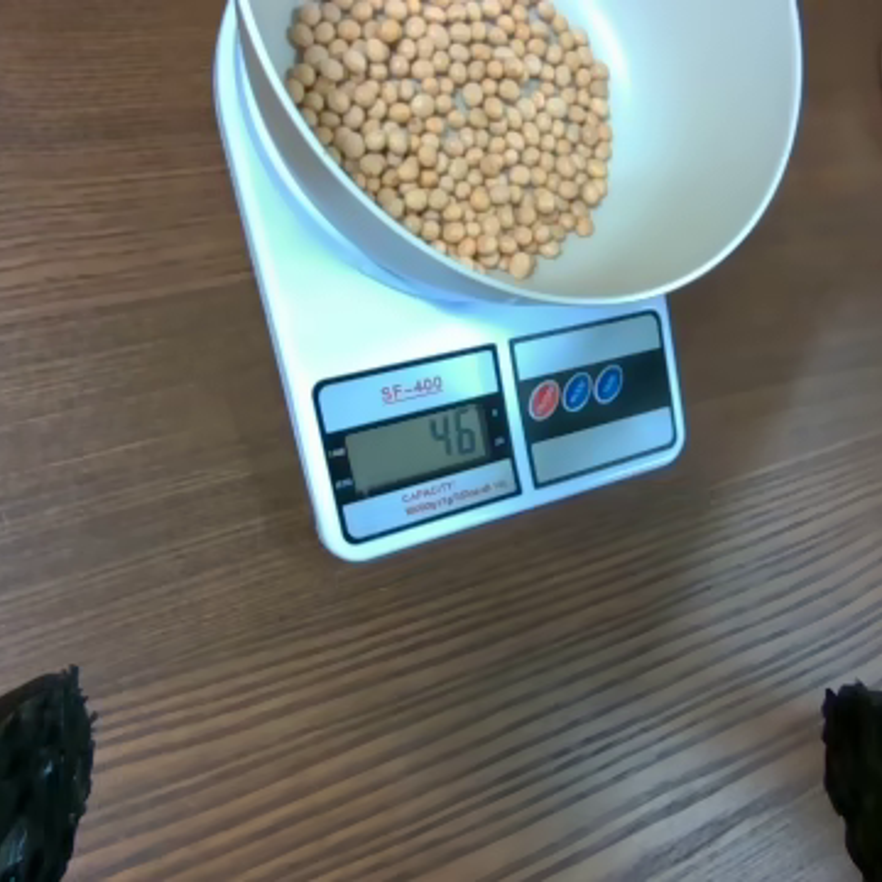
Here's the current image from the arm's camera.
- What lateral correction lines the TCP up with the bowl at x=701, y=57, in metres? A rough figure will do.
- Maybe 0.07 m to the right.
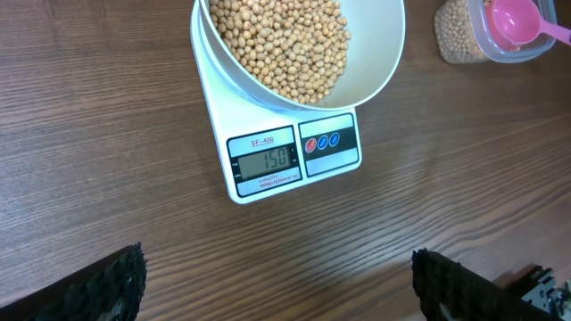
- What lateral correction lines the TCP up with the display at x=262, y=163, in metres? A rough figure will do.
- Maybe 0.02 m to the left.
